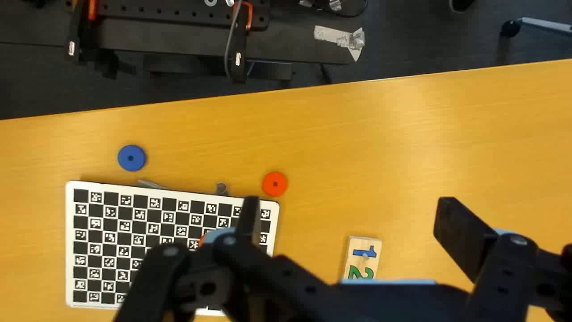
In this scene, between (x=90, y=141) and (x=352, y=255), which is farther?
(x=352, y=255)

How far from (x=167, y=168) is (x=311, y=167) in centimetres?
21.6

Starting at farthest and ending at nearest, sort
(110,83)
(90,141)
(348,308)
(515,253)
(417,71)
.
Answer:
(417,71)
(110,83)
(90,141)
(515,253)
(348,308)

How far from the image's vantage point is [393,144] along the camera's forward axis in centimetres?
51.3

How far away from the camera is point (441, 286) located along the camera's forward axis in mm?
95

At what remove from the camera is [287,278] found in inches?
3.48

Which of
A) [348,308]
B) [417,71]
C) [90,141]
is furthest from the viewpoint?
[417,71]

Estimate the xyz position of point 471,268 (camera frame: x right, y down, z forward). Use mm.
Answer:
(73, 42, 129)

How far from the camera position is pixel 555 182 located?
0.55 metres

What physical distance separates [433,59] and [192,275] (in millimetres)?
1636

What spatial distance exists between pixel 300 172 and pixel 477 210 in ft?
1.00

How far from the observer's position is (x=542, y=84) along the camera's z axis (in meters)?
0.52

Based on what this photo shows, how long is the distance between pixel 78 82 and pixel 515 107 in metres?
1.54

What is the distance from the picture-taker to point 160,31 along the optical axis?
1.645 ft

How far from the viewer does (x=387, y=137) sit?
1.677 feet

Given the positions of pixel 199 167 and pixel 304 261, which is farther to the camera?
pixel 304 261

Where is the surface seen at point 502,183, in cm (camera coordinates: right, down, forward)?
(35.5, 3.3, 54.1)

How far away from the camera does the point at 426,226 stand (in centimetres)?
54.2

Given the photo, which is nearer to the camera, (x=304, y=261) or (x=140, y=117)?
(x=140, y=117)

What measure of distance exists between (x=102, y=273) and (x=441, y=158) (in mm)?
552

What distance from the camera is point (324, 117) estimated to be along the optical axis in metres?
0.50

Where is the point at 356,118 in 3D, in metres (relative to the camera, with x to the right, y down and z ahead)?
(0.106, -0.069, 0.502)

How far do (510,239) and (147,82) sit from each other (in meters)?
1.51
